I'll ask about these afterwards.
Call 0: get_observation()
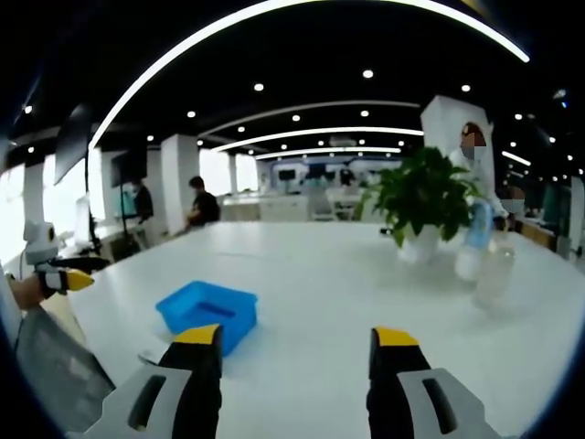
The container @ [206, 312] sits 342 millimeters from the camera.
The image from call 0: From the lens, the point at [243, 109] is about 3086 millimeters away.
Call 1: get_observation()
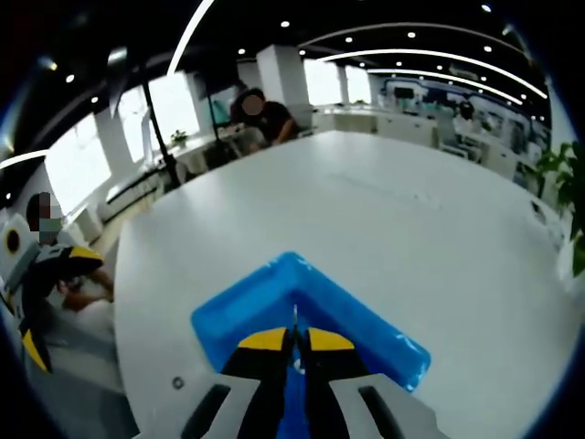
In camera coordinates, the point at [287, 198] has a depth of 409 millimeters.
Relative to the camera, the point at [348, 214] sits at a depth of 330 millimeters.
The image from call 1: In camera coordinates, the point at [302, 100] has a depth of 3094 millimeters.
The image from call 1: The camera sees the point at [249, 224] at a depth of 350 millimeters.
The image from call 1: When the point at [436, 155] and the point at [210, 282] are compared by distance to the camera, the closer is the point at [210, 282].
